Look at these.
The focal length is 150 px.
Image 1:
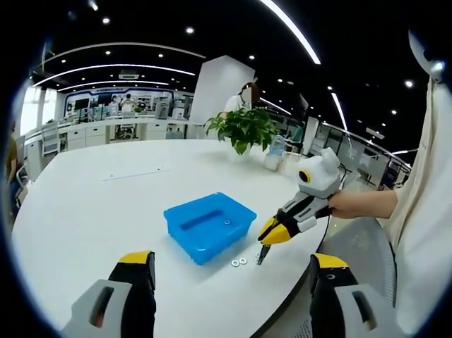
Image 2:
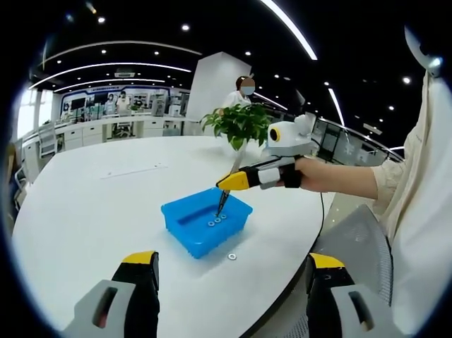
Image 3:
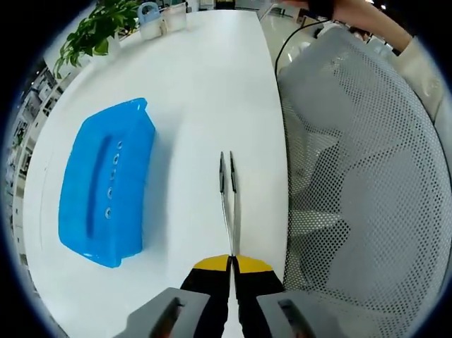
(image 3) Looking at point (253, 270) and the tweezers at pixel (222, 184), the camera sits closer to point (253, 270).
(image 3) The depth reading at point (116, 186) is 9 centimetres.
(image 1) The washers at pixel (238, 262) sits 26 centimetres from the camera.
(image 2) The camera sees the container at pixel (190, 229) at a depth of 30 centimetres.
